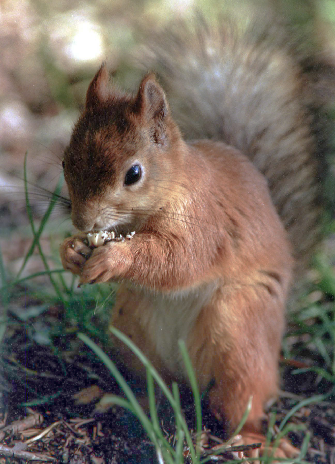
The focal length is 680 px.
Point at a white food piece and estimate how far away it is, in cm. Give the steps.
Position in the image: (99, 238)
Opposite edges: (88, 240), (114, 235)
Size in the image = √((114 − 88)² + (240 − 235)²) = 26 px
Real size ≈ 1.3 cm
Distance = focal length × real size / size in the image = 680 × 1.3 / 26 = 34.0 cm
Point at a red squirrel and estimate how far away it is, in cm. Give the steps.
Position in the image: (200, 212)
Opposite edges: (190, 40), (232, 430)
Size in the image = √((232 − 190)² + (430 − 40)²) = 392 px
Real size ≈ 19.9 cm
Distance = focal length × real size / size in the image = 680 × 19.9 / 392 = 34.5 cm
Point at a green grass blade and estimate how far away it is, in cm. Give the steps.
Position in the image: (41, 226)
Opposite edges: (26, 152), (65, 304)
Size in the image = √((65 − 26)² + (304 − 152)²) = 157 px
Real size ≈ 8.5 cm
Distance = focal length × real size / size in the image = 680 × 8.5 / 157 = 36.8 cm
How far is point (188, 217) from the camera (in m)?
0.324
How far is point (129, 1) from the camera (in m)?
0.373
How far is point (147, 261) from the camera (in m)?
0.312
